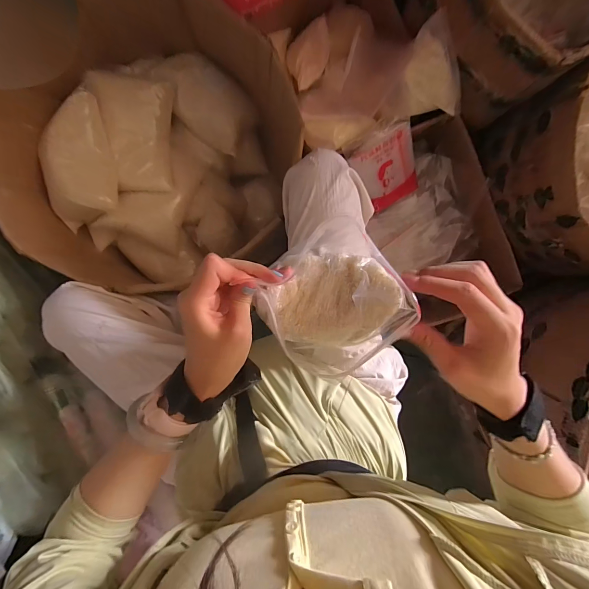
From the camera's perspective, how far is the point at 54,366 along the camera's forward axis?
64.1 centimetres

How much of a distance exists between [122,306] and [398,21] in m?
0.857

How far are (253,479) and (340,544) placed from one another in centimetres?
19.3

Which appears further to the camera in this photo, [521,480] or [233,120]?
[233,120]

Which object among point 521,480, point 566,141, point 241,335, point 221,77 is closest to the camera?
point 241,335

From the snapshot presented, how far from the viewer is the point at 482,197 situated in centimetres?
77.9

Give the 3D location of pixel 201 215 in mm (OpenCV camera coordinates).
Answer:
(-234, -199, 791)

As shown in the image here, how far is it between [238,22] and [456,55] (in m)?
0.423

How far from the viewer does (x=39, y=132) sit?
0.655 meters

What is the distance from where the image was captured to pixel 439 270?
24.8 centimetres

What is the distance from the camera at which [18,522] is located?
477 mm

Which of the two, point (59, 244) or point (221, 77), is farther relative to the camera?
point (221, 77)

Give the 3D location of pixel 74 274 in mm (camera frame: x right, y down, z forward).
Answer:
(-462, -43, 657)

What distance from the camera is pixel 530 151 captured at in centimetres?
63.1

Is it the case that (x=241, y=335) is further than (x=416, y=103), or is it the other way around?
(x=416, y=103)

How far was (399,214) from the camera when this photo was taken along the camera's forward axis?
83.8cm

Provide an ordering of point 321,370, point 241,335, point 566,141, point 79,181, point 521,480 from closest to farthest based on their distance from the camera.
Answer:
point 241,335 < point 521,480 < point 321,370 < point 566,141 < point 79,181

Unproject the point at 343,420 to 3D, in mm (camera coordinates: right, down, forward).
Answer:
(70, 178, 443)

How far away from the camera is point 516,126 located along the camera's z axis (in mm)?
675

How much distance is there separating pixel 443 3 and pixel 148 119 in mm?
642

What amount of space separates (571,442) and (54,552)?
2.441 ft

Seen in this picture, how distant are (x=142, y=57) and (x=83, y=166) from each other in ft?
0.967

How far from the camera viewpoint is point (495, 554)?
0.200 m
